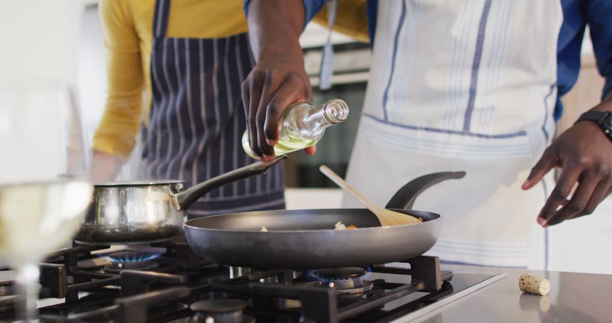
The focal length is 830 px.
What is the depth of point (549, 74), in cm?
135.2
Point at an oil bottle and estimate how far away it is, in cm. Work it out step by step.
Pixel: (304, 125)
Edges: (246, 152), (346, 105)
Apparent span = sqrt((346 - 246)^2 + (152 - 105)^2) = 110 px
Real span ≈ 14.2 cm
Distance from the camera = focal length * real span / apparent span = 830 * 14.2 / 110 = 107.1 cm
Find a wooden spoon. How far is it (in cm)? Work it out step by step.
Pixel: (373, 208)
Edges: (319, 169), (419, 222)
Apparent span = sqrt((419 - 319)^2 + (222 - 169)^2) = 113 px
Real span ≈ 13.5 cm
Distance from the camera = focal length * real span / apparent span = 830 * 13.5 / 113 = 99.2 cm
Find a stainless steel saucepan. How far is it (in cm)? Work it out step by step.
Pixel: (148, 207)
Edges: (76, 235), (285, 156)
Apparent span = sqrt((285 - 76)^2 + (235 - 156)^2) = 223 px
Real span ≈ 27.8 cm
Distance from the camera = focal length * real span / apparent span = 830 * 27.8 / 223 = 103.5 cm
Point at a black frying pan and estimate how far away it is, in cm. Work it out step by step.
Pixel: (316, 236)
Edges: (191, 245), (441, 223)
Apparent span = sqrt((441 - 191)^2 + (245 - 223)^2) = 251 px
Real span ≈ 25.7 cm
Distance from the camera = focal length * real span / apparent span = 830 * 25.7 / 251 = 85.0 cm
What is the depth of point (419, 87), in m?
1.383
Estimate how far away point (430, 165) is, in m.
1.362
